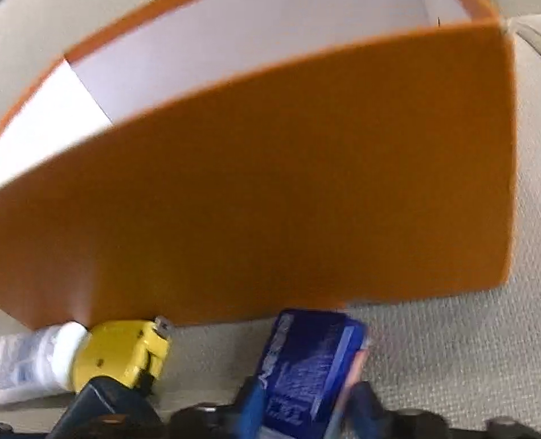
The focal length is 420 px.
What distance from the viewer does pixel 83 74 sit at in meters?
0.331

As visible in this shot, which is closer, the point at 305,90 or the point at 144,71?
the point at 305,90

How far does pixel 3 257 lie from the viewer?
0.189 meters

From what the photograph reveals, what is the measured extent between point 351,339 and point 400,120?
0.237 feet

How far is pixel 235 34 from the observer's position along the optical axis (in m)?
0.314

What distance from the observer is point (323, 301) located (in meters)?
0.186

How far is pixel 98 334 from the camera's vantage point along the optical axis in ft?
0.713

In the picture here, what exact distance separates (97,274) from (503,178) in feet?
0.577

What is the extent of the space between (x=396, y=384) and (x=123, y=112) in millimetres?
321

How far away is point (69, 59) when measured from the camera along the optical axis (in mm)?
324

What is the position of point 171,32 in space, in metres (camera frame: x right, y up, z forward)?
(-0.082, 0.153, 0.312)

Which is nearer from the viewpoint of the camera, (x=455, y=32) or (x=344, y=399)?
(x=455, y=32)

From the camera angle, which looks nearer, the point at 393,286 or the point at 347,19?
the point at 393,286

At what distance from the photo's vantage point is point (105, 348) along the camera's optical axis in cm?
20.8

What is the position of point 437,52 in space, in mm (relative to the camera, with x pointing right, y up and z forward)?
(39, 43, 92)

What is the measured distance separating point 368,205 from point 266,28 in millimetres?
228

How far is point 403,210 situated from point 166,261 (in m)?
0.099

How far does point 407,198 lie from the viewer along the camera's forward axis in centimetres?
13.2

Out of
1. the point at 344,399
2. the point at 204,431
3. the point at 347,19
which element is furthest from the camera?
the point at 347,19

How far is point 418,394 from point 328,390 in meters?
0.049

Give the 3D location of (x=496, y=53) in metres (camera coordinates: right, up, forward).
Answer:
(0.053, 0.044, 0.089)

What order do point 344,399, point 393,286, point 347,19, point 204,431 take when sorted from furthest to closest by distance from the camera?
point 347,19 → point 393,286 → point 344,399 → point 204,431

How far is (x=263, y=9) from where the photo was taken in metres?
0.295
